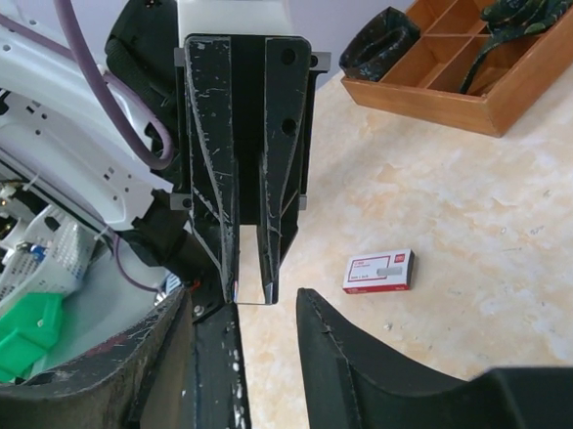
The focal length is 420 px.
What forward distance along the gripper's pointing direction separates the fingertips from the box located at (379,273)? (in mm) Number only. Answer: 157
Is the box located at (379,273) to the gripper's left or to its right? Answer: right
